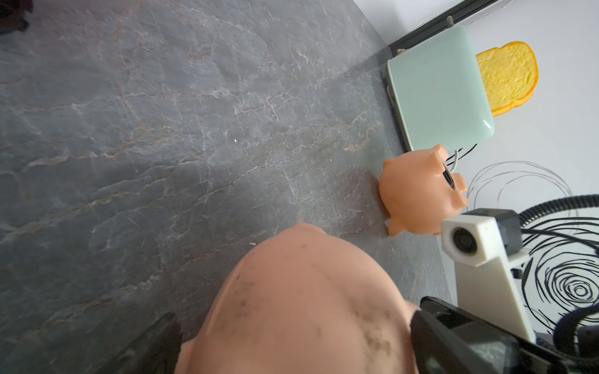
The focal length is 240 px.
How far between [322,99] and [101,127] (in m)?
0.237

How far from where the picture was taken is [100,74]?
0.115 meters

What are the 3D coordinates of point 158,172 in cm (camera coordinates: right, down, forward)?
(-7.7, -0.8, 12.8)

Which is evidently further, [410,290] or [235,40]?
[410,290]

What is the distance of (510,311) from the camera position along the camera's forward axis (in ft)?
0.578

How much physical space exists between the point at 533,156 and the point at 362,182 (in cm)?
51.5

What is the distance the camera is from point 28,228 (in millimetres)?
87

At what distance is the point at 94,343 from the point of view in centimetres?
9.6

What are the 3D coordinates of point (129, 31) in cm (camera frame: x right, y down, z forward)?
(-9.6, -8.3, 13.0)

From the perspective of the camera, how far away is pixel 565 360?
152mm

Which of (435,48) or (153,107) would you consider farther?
(435,48)

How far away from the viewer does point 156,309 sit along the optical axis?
0.115 meters

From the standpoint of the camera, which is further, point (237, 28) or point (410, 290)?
point (410, 290)

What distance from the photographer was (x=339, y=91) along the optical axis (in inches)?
13.50

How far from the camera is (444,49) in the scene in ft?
1.517

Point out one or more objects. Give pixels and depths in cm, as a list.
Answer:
- peach-tan piggy bank (418, 194): 32.0 cm

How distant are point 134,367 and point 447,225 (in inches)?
8.32

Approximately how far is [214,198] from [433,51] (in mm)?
525
